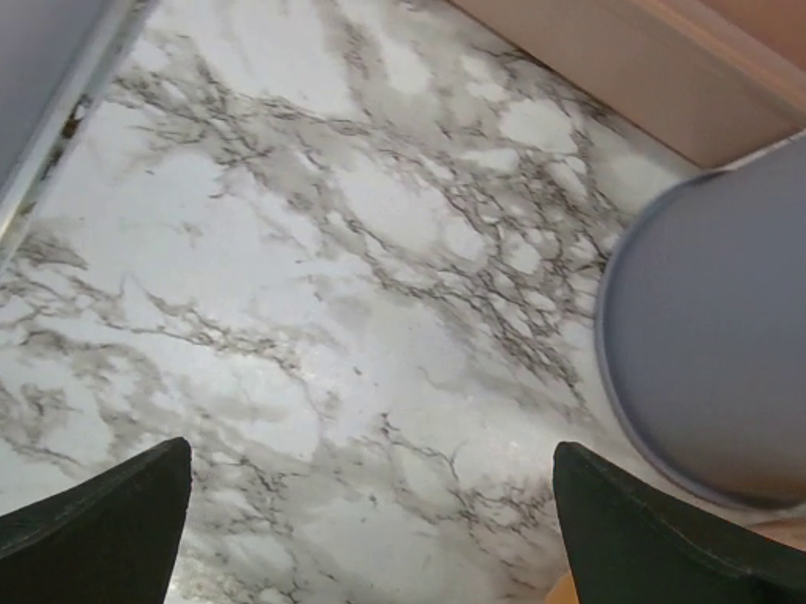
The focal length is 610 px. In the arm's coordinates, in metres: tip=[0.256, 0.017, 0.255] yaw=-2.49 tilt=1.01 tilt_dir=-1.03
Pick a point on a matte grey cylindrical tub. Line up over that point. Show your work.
Matte grey cylindrical tub: pixel (745, 330)
Spot straight below the gripper: (318, 455)
Offset right in the image ≈ 0.205 m
Offset up in the image ≈ 0.063 m
Image right, in the arm's axes = (cos(yaw), sin(yaw)) = (cos(-2.49), sin(-2.49)) = (-0.795, -0.606)
Image up, in the arm's axes = (-sin(yaw), cos(yaw)) = (0.606, -0.795)
Move = offset right × image right + offset up × image up = 0.205 × (-0.795, -0.606) + 0.063 × (0.606, -0.795) = (-0.125, -0.174) m
New position = tip + move = (0.256, 0.017) + (-0.125, -0.174) = (0.131, -0.157) m
Length of the move = √((-0.125)² + (-0.174)²) = 0.214 m
Lined up already (within 0.02 m)? 0.214 ≥ 0.02, so no
